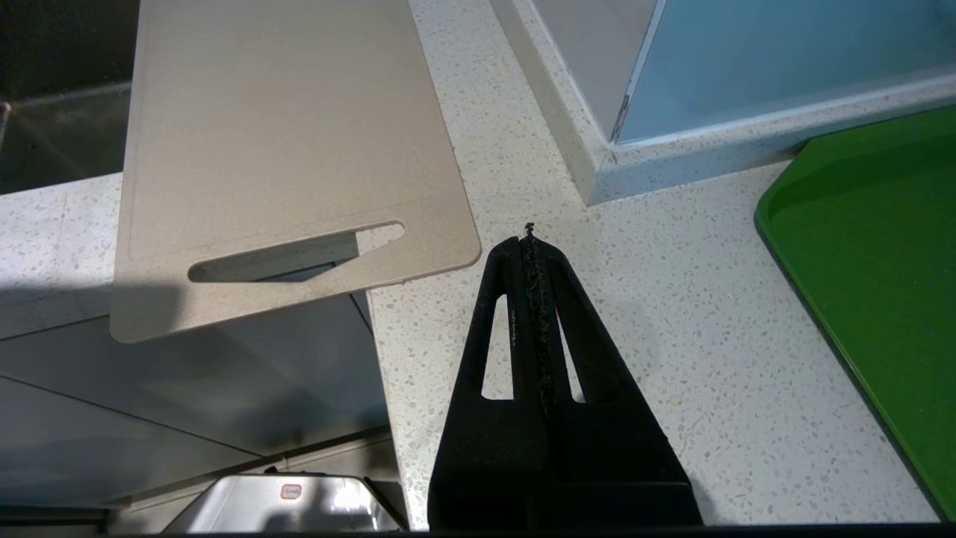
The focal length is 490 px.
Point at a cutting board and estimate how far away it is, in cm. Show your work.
Pixel: (290, 149)
Opposite edges: (124, 174), (438, 104)
Size in the image = sqrt((438 - 124)**2 + (174 - 104)**2) = 322 px
True size ~ 24.4 cm
Distance from the camera = focal length * true size / size in the image = 490 * 24.4 / 322 = 37.1 cm
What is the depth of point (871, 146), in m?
0.377
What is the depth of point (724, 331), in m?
0.326
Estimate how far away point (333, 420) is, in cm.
90.7
